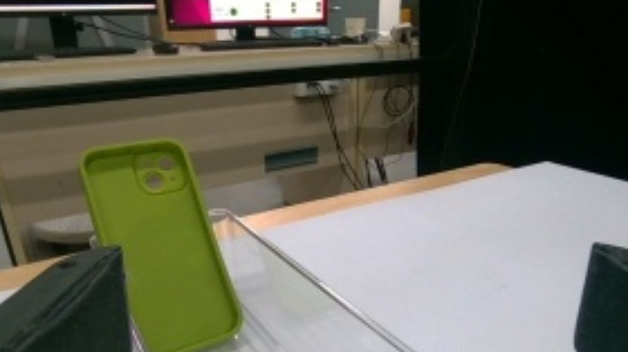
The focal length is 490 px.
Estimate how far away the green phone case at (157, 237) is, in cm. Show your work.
Actual size ≈ 15.3 cm
Edge pixels: (125, 145), (196, 350)
Size in the image = √((196 - 125)² + (350 - 145)²) = 217 px
Depth = focal length · actual size / size in the image = 490 · 15.3 / 217 = 34.5 cm
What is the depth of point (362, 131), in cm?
182.5
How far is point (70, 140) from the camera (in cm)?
135.5
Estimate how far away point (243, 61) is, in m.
1.475
